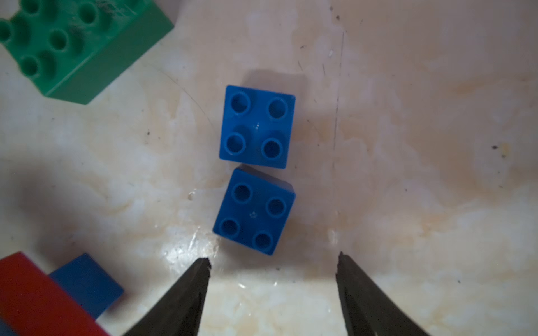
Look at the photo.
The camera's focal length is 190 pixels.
Nearest to the fingers out of the green brick seen at <73, 42> and the dark blue lego brick seen at <258, 112>? -> dark blue lego brick
